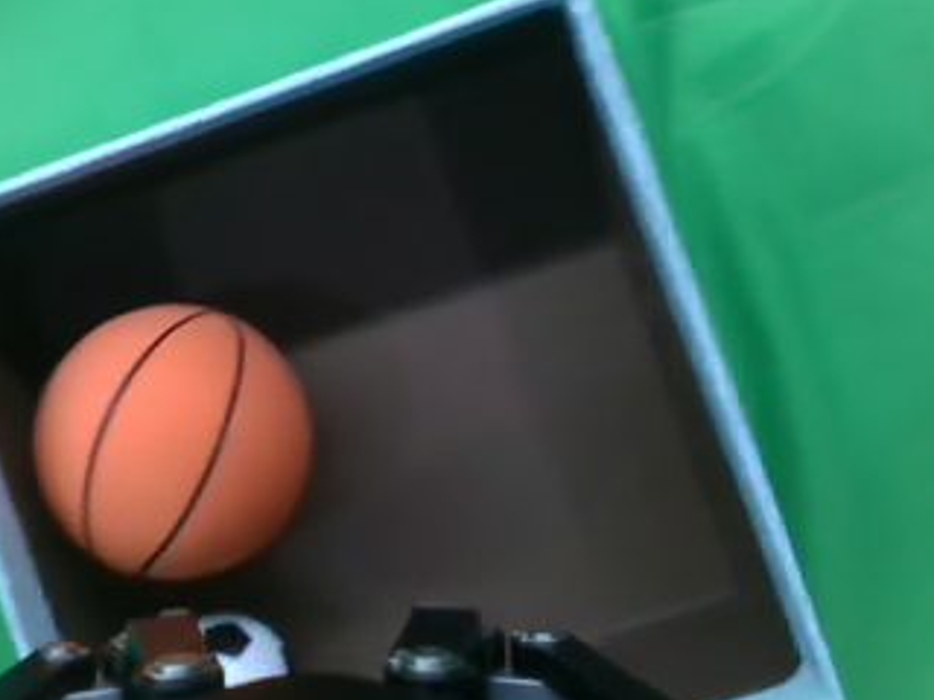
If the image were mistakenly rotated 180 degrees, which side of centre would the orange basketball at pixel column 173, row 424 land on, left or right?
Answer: Right.
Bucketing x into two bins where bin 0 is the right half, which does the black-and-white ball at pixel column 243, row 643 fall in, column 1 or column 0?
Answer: Column 1.
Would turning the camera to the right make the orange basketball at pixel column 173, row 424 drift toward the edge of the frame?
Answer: Yes.
